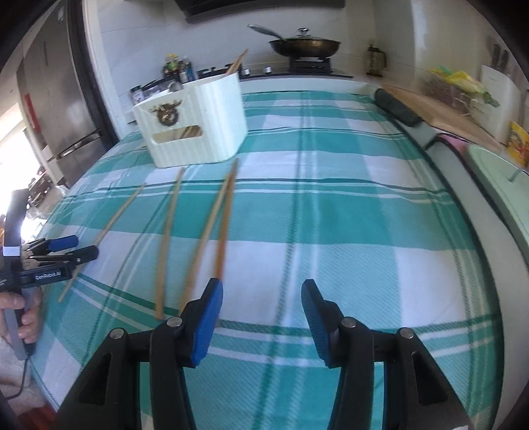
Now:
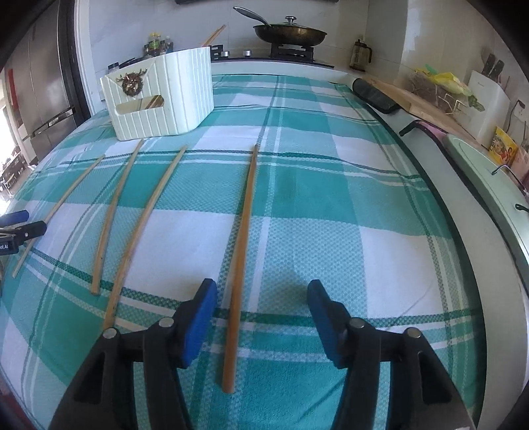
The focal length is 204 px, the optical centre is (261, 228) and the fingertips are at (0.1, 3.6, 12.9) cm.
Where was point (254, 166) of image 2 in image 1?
[297, 194]
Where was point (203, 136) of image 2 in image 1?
[243, 164]
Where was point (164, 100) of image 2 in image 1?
[201, 130]
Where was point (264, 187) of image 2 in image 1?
[308, 215]
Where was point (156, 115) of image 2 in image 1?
[194, 144]
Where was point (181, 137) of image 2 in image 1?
[222, 165]
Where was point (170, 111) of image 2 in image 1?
[208, 140]
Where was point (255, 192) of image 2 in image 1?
[301, 220]
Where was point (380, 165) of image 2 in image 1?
[409, 183]
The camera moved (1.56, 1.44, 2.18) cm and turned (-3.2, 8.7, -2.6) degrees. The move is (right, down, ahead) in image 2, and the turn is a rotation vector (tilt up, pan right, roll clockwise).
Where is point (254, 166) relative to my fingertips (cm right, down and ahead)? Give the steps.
Same point in image 1: (297, 194)
Lens distortion: too large to triangulate
Estimated depth ~ 19.9 cm
Right of the camera ~ -0.6 cm
Down from the camera ~ -6.3 cm
Offset = (right, down, depth) - fingertips = (-0.6, -6.3, 19.9) - (0.1, 3.6, 12.9) = (-0.7, -9.9, 7.0) cm
Is that point where the fingertips would close? no
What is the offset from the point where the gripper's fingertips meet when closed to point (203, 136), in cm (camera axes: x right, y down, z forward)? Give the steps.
Same point in image 1: (243, 164)
Lens distortion: too large to triangulate
Estimated depth ~ 24.6 cm
Right of the camera ~ -7.8 cm
Down from the camera ~ -12.5 cm
Offset = (right, down, depth) - fingertips = (-7.8, -12.5, 24.6) - (0.1, 3.6, 12.9) = (-7.9, -16.1, 11.7) cm
Is that point where the fingertips would close? no
